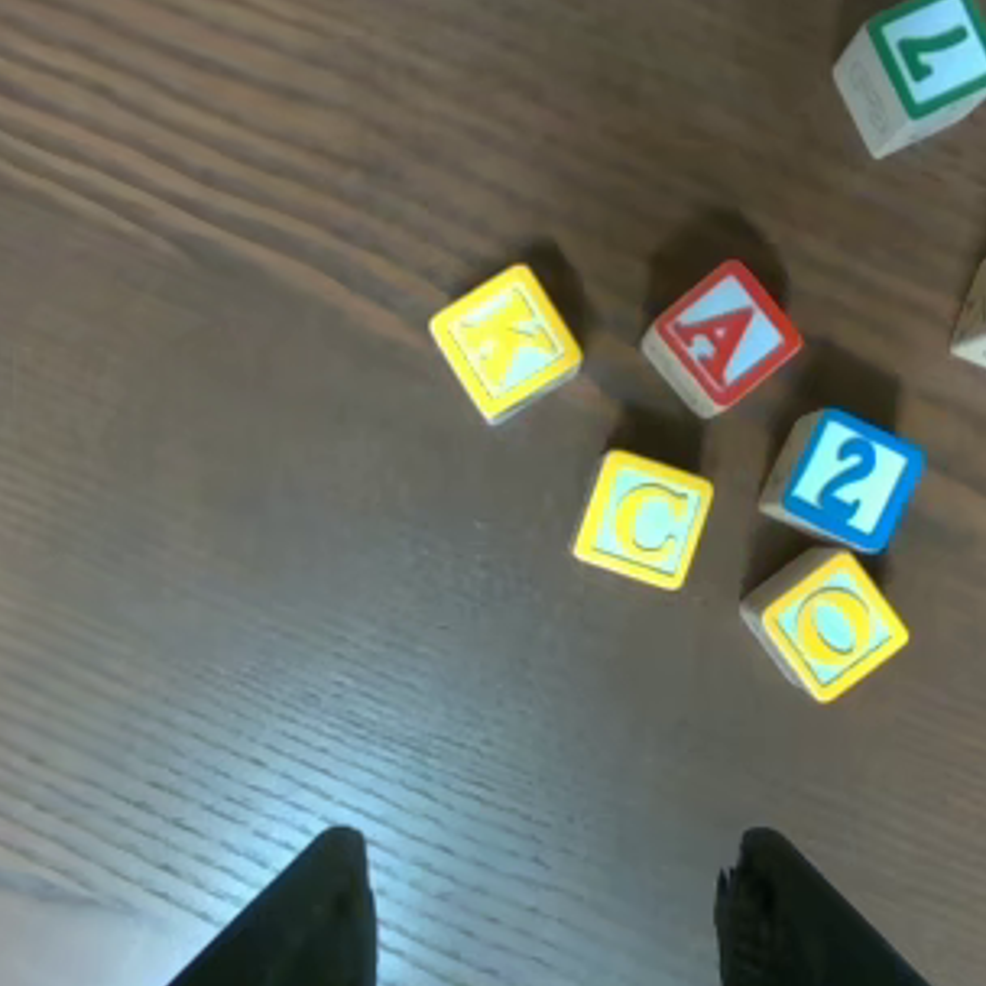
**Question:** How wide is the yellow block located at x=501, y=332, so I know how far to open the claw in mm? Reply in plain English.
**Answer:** The real-world width of the yellow block located at x=501, y=332 is close to 30mm.

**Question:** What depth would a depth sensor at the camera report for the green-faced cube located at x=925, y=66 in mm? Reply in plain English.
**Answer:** The picture puts the green-faced cube located at x=925, y=66 at a depth of 274mm.

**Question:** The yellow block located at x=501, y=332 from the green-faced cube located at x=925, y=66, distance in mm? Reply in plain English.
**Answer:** The Euclidean distance from the yellow block located at x=501, y=332 to the green-faced cube located at x=925, y=66 measures 131mm.

